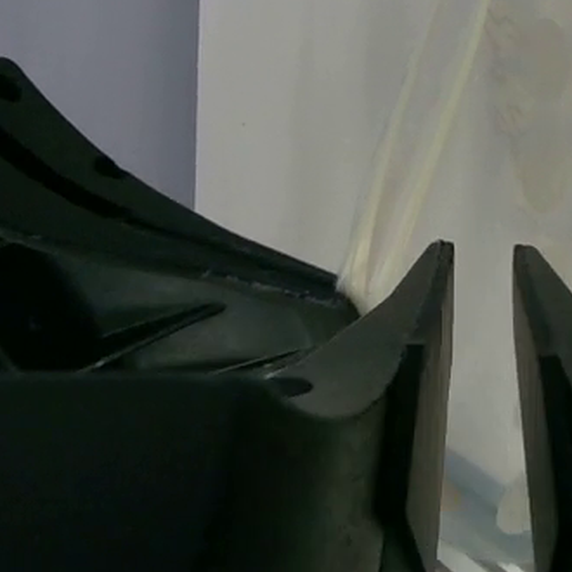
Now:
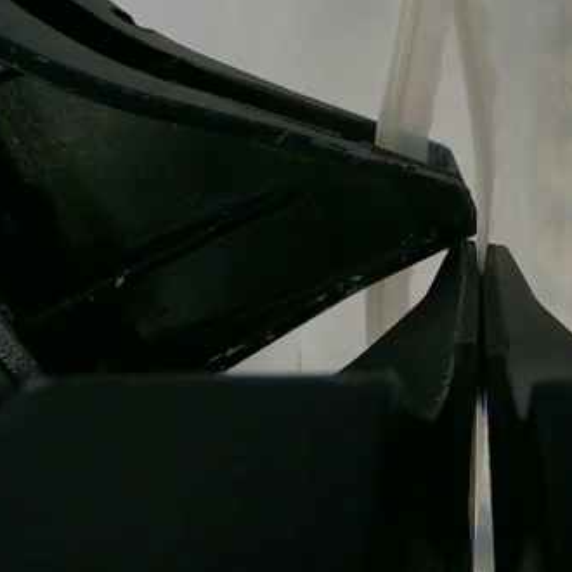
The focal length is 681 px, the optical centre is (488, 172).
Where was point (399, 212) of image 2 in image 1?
moved
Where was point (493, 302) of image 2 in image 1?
on the gripper
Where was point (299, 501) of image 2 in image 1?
on the gripper
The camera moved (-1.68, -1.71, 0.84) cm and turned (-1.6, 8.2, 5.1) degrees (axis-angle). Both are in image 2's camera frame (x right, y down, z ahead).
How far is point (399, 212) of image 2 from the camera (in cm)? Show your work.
Same point in image 1: it moved, so can't triangulate
Estimated depth ≈ 13.1 cm
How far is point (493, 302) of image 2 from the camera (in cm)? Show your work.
Same point in image 1: it moves with the camera, so can't triangulate
Estimated depth ≈ 10.8 cm
